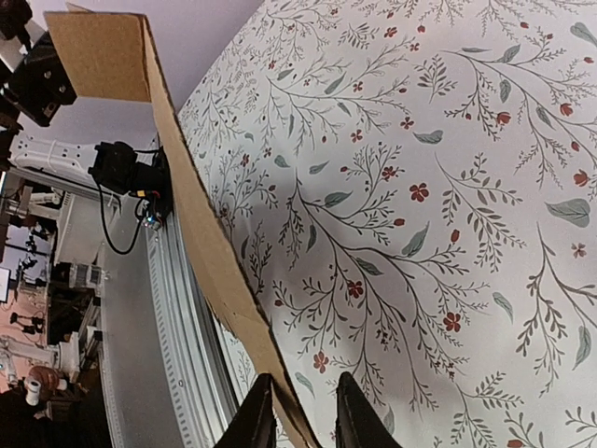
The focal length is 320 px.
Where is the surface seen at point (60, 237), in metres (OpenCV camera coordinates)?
(-0.899, 0.058, 0.959)

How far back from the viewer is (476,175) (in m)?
0.21

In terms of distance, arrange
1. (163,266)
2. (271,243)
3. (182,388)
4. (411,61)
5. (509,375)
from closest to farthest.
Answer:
(509,375)
(411,61)
(271,243)
(182,388)
(163,266)

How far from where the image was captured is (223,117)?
0.51m

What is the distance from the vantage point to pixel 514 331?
0.17 metres

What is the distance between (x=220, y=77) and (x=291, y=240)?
1.362 ft

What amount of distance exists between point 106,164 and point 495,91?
1.915 feet

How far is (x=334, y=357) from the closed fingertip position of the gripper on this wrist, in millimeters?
178

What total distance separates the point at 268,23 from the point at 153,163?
1.257 ft

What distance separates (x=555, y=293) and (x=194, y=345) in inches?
16.43

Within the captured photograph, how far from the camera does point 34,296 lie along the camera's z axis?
7.701ft

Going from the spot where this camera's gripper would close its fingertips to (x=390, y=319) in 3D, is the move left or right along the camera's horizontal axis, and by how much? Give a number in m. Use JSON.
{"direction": "right", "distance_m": 0.069}

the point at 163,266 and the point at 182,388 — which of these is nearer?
the point at 182,388

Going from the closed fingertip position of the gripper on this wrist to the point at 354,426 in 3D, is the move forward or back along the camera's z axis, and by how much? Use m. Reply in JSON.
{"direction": "back", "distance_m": 0.027}

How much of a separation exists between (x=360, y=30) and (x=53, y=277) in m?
3.88

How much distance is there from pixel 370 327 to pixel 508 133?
0.19m

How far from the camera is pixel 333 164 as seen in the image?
0.31 meters

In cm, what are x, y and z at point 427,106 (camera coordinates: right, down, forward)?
(11.4, -10.2, 25.5)

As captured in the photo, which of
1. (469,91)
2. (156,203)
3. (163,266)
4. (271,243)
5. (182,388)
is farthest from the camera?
(156,203)

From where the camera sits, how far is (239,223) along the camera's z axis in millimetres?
397

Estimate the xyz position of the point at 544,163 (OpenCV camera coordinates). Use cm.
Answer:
(17.4, -4.1, 17.8)

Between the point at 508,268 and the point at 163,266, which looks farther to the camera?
the point at 163,266

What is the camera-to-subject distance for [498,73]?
21.2 centimetres

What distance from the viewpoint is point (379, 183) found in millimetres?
273

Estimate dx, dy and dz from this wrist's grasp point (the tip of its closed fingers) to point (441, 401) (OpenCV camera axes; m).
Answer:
(0.100, 0.075, 0.094)

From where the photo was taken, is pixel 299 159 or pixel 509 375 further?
pixel 299 159

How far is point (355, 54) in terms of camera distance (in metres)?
0.33
